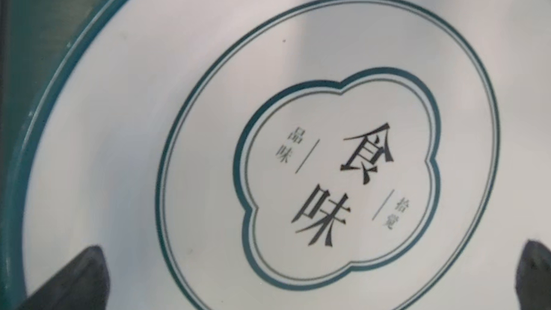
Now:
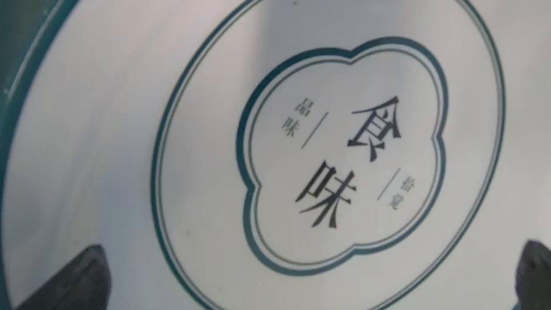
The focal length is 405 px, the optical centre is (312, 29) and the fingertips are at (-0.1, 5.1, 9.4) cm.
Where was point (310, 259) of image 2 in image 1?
[308, 275]
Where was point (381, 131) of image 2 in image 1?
[373, 156]
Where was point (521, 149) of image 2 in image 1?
[517, 169]
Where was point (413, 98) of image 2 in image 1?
[404, 124]
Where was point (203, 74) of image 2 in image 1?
[200, 108]
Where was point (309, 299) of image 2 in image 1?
out of view
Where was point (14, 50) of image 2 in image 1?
[32, 91]
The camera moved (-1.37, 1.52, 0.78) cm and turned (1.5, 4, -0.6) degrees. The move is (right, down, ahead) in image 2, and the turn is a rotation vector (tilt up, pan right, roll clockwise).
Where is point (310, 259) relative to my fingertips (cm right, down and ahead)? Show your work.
Match in image 1: (308, 275)
Lens distortion: small
Corrected for the turn = (308, 275) rotated by (-1.5, -4, 0.6) degrees = (277, 290)
Parallax in x = 277 - 310 = -33 px
Pixels from centre = 277 - 312 = -35 px
Depth = (focal length · move right - pixels from centre · move ahead) / parallax = (405 · (-1.37) - (-35) · 0.78) / (-33) = (-554.85 - (-27.3)) / (-33) = -527.55 / (-33) = 16.0 cm
Right of the camera ≈ 0.0 cm
Down from the camera ≈ 8.4 cm
Offset = (right, down, depth) - fingertips = (0.0, 8.4, 16.0) - (-0.1, 5.1, 9.4) = (0.1, 3.3, 6.6) cm
Between the fingers? no
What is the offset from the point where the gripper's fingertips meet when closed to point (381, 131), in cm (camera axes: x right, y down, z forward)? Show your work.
Match in image 1: (373, 156)
Lens distortion: small
Corrected for the turn = (373, 156) rotated by (-1.5, -4, 0.6) degrees = (343, 167)
Parallax in x = 343 - 381 = -38 px
Pixels from centre = 343 - 312 = 31 px
Depth = (focal length · move right - pixels from centre · move ahead) / parallax = (405 · (-1.37) - 31 · 0.78) / (-38) = (-554.85 - 24.18) / (-38) = -579.03 / (-38) = 15.2 cm
Right of the camera ≈ 2.6 cm
Down from the camera ≈ 3.5 cm
Offset = (right, down, depth) - fingertips = (2.6, 3.5, 15.2) - (-0.1, 5.1, 9.4) = (2.7, -1.6, 5.8) cm
Between the fingers? no
